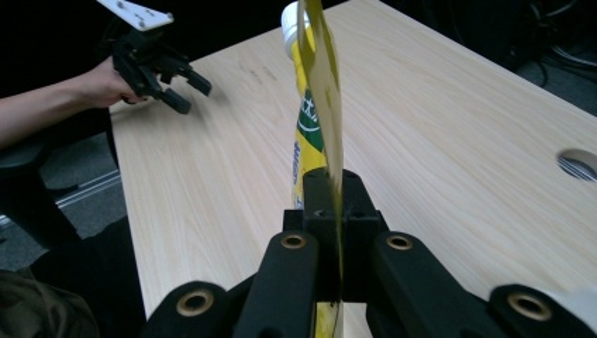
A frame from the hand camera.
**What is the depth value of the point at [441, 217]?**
34.5 cm.

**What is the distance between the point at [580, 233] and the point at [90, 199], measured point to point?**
154.1 cm.

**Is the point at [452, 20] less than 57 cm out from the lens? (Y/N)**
N.

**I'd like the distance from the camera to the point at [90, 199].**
130.3 cm.

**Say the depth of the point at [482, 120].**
42.5 cm.

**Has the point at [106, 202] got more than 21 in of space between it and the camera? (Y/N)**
Y.

